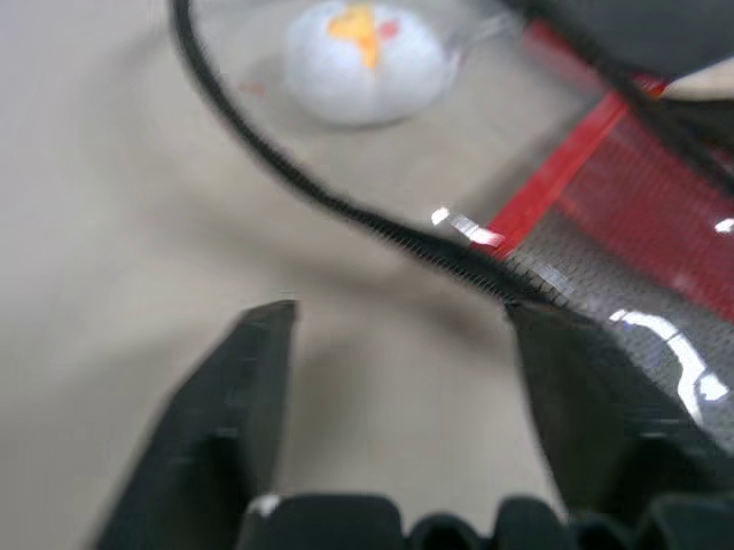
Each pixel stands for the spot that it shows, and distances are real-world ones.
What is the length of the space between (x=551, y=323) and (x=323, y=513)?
5.5 centimetres

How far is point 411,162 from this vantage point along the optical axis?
0.634 ft

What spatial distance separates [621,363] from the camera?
0.070 meters

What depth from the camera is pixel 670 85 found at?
0.700ft

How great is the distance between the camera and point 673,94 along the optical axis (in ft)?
0.690

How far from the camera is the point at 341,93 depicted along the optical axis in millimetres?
172

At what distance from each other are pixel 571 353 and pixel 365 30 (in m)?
0.140

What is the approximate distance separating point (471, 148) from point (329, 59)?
0.244 feet

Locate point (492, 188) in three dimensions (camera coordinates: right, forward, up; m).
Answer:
(0.052, 0.188, 0.037)

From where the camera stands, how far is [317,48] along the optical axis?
165mm

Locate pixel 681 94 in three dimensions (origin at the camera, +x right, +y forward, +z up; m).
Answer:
(0.148, 0.210, 0.087)

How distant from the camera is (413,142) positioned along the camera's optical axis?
0.199 m

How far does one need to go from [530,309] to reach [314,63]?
124 millimetres

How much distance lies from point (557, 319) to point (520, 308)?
0.053ft

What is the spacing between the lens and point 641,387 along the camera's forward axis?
0.218ft

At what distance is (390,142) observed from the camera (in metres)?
0.196

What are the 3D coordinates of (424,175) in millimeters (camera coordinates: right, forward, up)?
(24, 190, 43)

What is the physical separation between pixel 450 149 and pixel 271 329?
14.6cm
